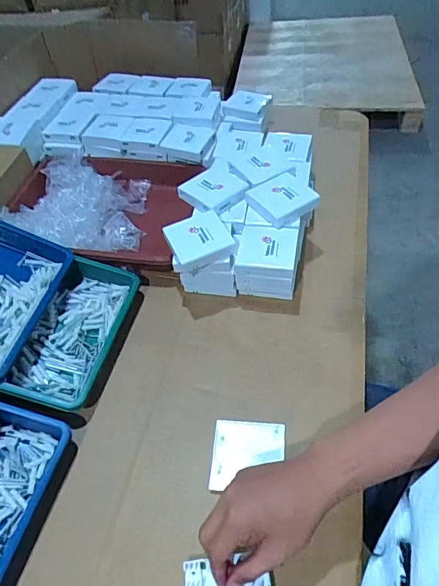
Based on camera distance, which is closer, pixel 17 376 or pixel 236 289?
pixel 17 376

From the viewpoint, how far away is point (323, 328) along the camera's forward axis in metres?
0.639

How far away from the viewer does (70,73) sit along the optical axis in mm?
1086

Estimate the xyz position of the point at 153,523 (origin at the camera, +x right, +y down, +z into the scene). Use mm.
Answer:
(-78, 269, 508)

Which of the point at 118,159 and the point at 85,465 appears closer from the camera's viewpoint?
the point at 85,465

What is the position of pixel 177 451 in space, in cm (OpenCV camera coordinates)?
(-5.3, 20.0, 55.0)

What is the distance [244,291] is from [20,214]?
1.350 feet

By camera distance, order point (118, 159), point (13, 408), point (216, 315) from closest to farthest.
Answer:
point (13, 408) < point (216, 315) < point (118, 159)

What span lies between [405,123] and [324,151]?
4.994 feet

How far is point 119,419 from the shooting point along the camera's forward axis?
0.575 m

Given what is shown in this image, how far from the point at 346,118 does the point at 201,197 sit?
0.499 meters

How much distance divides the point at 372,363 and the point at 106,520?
1138 millimetres

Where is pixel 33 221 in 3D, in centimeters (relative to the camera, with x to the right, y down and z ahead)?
(-31.5, -12.1, 73.6)

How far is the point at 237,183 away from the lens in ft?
2.354

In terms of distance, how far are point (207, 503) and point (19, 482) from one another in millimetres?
225

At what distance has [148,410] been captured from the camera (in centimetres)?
58.2

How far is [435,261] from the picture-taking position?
171.4 cm

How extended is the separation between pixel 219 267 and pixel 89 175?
362 millimetres

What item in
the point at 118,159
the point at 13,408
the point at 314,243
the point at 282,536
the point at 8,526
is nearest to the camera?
the point at 282,536

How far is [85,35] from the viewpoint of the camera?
100.2cm

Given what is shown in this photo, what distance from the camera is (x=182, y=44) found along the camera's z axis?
1027mm

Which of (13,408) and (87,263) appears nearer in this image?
(13,408)

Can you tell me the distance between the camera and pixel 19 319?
2.023ft
